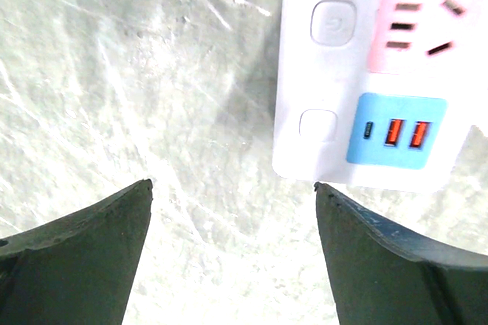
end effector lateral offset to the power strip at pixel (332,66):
Right by 3.9 cm.
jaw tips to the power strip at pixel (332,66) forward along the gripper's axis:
2.1 cm.
